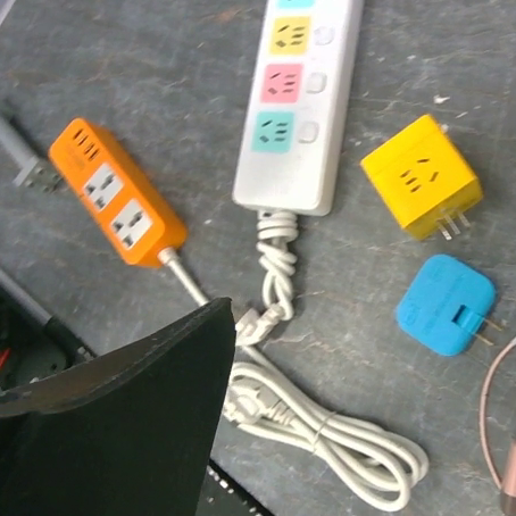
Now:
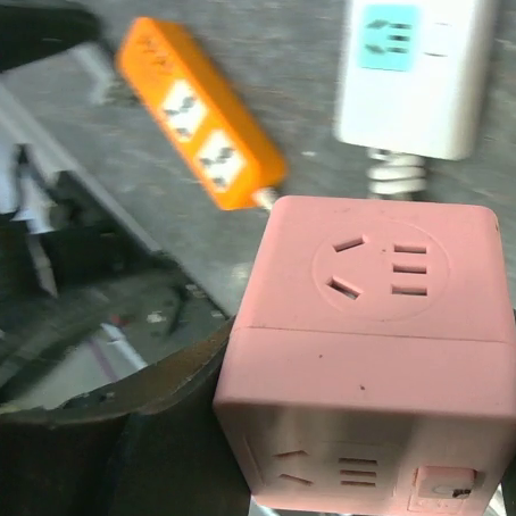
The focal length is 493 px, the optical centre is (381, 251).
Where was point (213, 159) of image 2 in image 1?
[124, 223]
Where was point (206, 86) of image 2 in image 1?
[125, 169]
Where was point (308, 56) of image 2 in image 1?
[213, 151]
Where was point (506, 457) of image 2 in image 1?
on the gripper
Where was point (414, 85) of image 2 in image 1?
[290, 161]
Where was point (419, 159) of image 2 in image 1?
[294, 215]
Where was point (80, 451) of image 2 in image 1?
on the gripper
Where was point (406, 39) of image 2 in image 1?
[285, 132]
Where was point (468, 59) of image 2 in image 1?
[327, 144]
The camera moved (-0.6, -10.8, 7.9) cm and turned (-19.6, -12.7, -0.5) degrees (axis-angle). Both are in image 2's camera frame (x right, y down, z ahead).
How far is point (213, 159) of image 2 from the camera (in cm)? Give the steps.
Match in image 1: (124, 223)
Lens distortion: small
Without the rotation = (124, 223) rotated by (19.6, 12.7, 0.5) degrees = (238, 51)
Disparity in y = 51 - 159 = -108 px
Pixels from centre = 51 - 251 = -200 px
Depth = (focal length × move down - pixels from centre × move ahead) / disparity = (493 × (-10.8) - (-200) × 7.9) / (-108) = (-5324.4 - (-1580)) / (-108) = -3744.4 / (-108) = 34.7 cm
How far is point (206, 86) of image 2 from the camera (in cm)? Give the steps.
Match in image 1: (125, 169)
Lens distortion: small
Without the rotation = (125, 169) rotated by (19.6, 12.7, 0.5) degrees = (232, -8)
Disparity in y = -8 - 86 = -94 px
Pixels from centre = -8 - 251 = -259 px
Depth = (focal length × move down - pixels from centre × move ahead) / disparity = (493 × (-10.8) - (-259) × 7.9) / (-94) = (-5324.4 - (-2046.1)) / (-94) = -3278.3 / (-94) = 34.9 cm
